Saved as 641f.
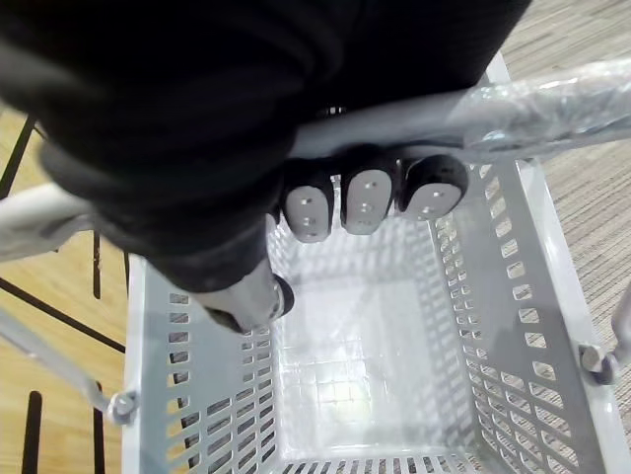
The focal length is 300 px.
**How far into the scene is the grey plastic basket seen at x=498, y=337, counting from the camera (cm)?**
21.9 centimetres

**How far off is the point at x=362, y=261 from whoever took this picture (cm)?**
36.3 centimetres

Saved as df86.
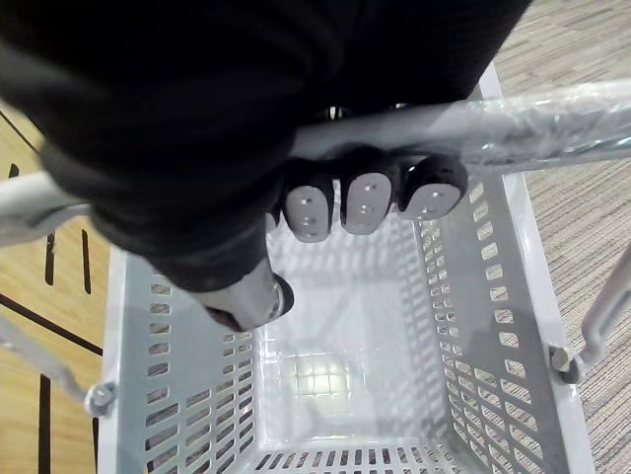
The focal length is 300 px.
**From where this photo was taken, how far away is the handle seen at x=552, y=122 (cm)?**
7.5 centimetres

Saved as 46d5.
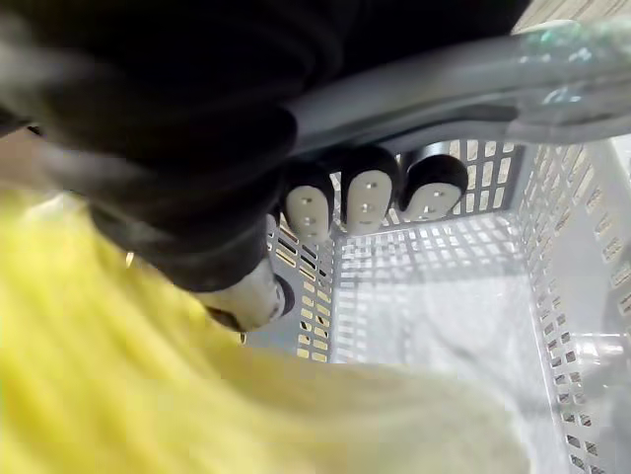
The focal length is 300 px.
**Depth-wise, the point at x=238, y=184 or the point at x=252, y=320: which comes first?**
the point at x=238, y=184

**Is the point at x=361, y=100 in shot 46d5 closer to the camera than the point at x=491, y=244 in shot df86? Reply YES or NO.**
YES

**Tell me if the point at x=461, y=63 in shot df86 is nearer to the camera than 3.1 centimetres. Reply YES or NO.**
NO

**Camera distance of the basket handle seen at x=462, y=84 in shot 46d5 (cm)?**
6.7 centimetres

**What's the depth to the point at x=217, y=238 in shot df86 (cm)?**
6.7 centimetres

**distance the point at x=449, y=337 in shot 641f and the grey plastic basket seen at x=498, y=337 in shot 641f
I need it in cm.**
11.1 centimetres

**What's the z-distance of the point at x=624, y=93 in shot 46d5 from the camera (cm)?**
6.5 centimetres

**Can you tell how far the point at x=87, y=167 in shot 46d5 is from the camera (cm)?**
5.1 centimetres

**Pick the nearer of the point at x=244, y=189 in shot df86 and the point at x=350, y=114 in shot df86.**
the point at x=244, y=189 in shot df86

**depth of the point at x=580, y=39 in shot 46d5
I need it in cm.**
6.2 centimetres

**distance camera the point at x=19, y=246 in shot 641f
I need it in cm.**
8.9 centimetres

